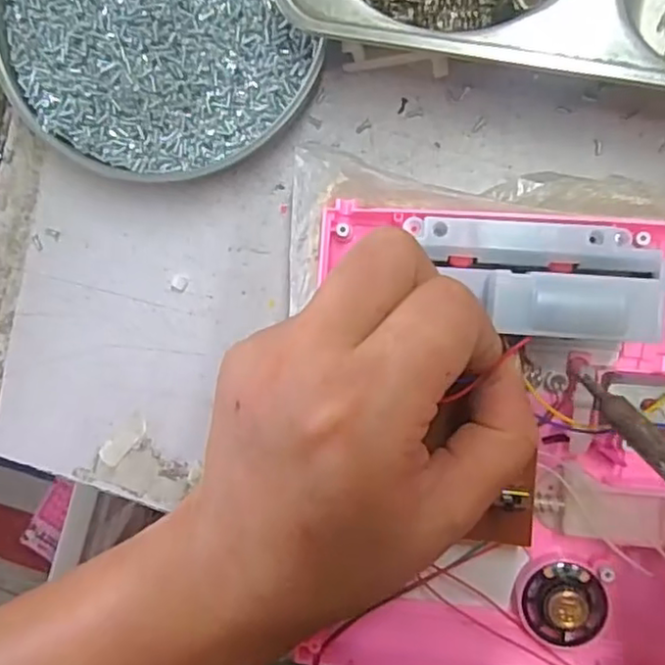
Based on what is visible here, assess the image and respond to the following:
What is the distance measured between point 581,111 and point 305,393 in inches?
6.76

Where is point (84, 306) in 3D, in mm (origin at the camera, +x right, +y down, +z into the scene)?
(-108, -12, 286)

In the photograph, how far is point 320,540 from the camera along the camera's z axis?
0.170m

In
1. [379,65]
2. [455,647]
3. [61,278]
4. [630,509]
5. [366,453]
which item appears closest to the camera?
[366,453]

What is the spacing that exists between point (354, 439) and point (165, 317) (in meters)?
0.149

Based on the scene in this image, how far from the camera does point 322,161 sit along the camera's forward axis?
23.5 cm

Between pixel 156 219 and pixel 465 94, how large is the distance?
0.139m

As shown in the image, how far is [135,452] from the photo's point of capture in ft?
0.941

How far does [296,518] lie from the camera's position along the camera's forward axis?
168 mm

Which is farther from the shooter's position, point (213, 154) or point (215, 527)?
point (213, 154)

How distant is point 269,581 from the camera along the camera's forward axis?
0.590 ft

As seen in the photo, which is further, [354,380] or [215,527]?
[215,527]

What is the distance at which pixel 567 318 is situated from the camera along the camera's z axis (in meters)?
0.192

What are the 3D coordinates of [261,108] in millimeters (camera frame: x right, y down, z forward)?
(-28, -89, 255)

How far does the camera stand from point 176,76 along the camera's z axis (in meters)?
0.262

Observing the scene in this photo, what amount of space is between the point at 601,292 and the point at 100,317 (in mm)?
204

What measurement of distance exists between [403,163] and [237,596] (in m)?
0.173

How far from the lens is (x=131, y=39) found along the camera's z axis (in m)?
0.259

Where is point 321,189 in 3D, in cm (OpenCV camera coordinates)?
(-0.4, -5.2, 23.6)

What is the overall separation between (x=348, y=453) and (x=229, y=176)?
155 mm

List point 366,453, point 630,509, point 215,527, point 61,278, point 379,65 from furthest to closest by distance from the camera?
1. point 61,278
2. point 379,65
3. point 630,509
4. point 215,527
5. point 366,453

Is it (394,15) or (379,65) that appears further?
(379,65)

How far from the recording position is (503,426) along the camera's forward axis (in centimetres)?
19.1
